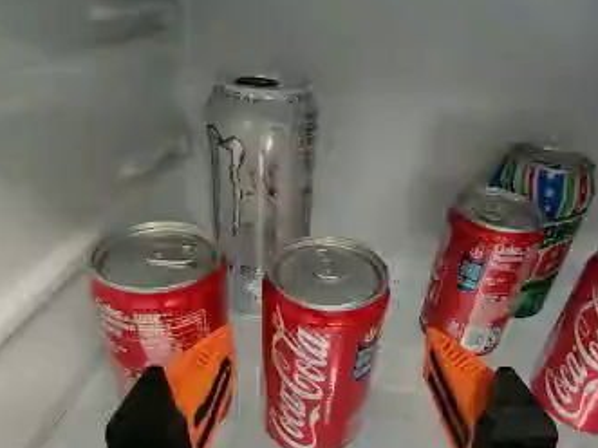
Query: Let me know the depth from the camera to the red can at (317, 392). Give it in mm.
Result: Around 187 millimetres
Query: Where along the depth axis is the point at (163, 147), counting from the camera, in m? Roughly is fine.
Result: Around 0.32 metres
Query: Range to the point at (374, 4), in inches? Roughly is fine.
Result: Around 12 inches
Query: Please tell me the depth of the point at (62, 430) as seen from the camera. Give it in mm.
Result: Around 225 millimetres
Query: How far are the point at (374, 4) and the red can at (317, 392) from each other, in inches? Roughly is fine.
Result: Around 10 inches
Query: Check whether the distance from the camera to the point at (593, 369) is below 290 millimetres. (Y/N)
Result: Y
